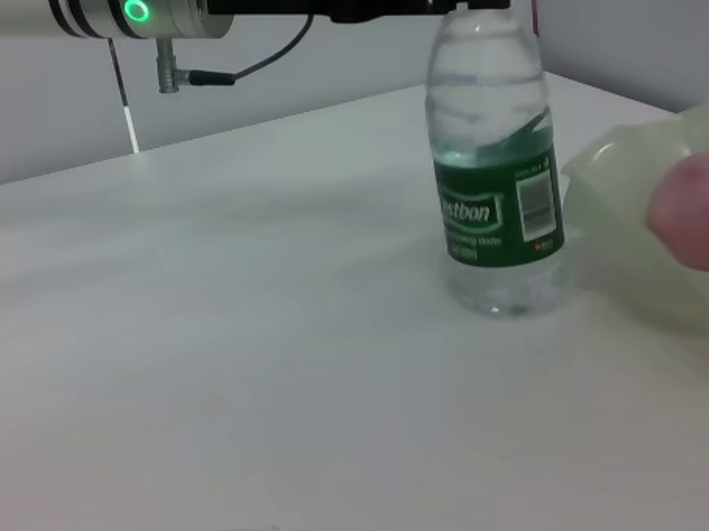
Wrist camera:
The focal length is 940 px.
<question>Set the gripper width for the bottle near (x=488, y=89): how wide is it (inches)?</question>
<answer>2.2 in</answer>
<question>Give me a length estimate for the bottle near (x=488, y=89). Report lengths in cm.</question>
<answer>15.3 cm</answer>
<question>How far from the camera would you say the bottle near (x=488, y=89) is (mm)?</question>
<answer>436 mm</answer>
